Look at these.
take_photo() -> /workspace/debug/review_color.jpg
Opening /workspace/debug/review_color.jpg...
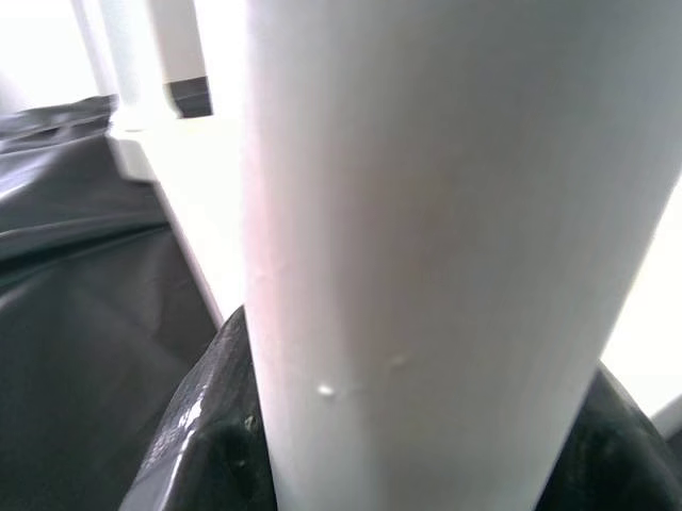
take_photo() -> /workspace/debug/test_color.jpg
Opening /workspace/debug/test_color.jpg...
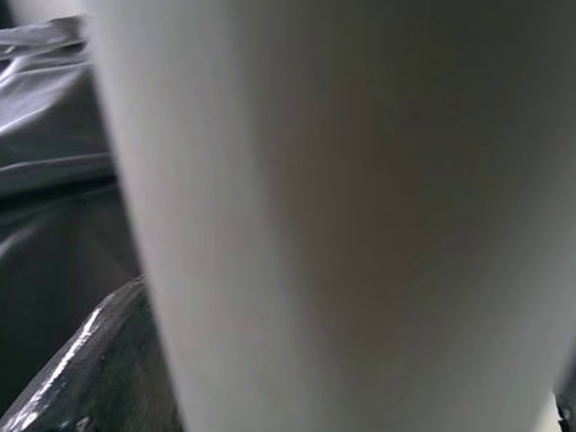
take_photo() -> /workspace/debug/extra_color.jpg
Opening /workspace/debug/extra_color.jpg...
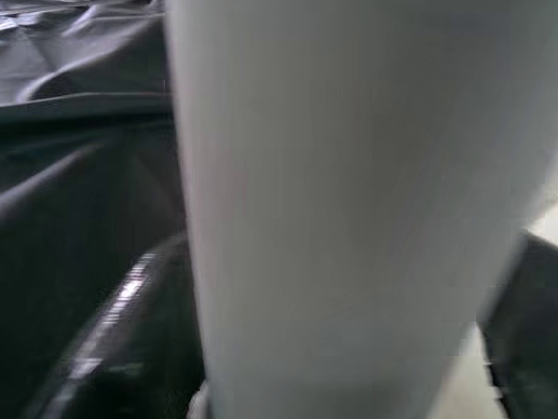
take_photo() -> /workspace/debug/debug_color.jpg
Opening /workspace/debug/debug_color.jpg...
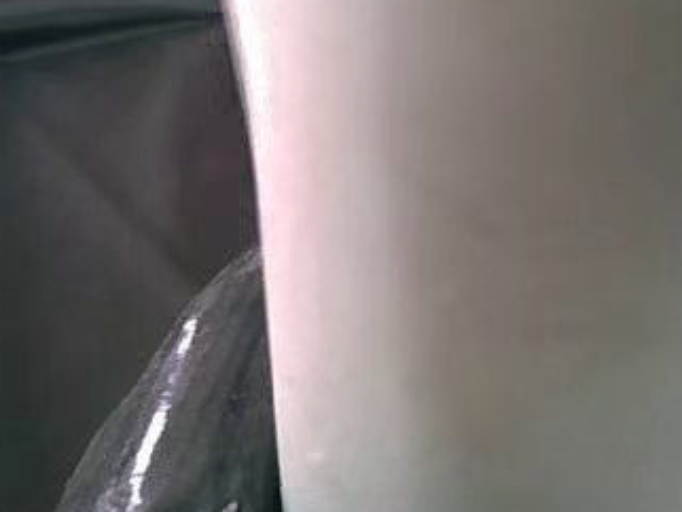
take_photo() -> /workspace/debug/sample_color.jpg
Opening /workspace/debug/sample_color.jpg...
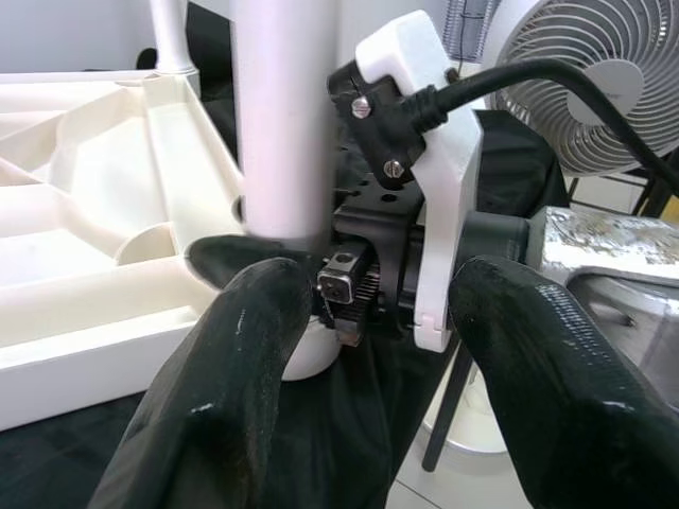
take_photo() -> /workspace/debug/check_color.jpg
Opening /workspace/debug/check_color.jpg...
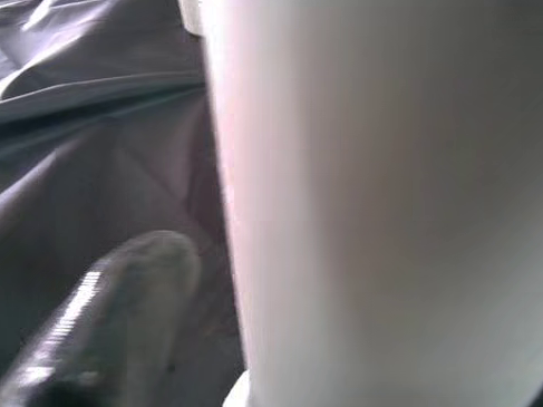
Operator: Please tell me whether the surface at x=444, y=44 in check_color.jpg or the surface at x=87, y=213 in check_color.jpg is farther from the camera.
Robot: the surface at x=87, y=213 in check_color.jpg
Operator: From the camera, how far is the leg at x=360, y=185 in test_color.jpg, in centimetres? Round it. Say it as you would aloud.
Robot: four centimetres
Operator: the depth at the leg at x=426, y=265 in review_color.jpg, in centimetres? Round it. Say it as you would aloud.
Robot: five centimetres
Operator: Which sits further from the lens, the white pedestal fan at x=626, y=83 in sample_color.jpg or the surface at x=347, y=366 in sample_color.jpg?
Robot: the white pedestal fan at x=626, y=83 in sample_color.jpg
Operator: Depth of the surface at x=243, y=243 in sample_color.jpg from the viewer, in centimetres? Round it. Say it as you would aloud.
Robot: seventeen centimetres
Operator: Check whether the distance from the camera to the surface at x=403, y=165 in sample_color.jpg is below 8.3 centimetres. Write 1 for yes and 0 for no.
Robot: 0
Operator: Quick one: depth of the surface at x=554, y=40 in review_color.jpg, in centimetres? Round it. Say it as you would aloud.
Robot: four centimetres
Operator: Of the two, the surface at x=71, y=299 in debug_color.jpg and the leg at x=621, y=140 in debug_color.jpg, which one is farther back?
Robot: the surface at x=71, y=299 in debug_color.jpg
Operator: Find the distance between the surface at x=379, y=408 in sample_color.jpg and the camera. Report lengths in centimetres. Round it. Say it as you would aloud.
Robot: twenty-two centimetres
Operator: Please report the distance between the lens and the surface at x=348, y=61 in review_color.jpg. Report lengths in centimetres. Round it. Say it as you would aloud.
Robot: four centimetres
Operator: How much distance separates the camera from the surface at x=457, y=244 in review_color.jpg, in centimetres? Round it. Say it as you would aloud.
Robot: five centimetres
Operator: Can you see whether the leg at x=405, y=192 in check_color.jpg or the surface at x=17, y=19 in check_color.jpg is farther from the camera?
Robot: the surface at x=17, y=19 in check_color.jpg
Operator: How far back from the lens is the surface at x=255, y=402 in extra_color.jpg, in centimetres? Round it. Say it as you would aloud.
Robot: six centimetres
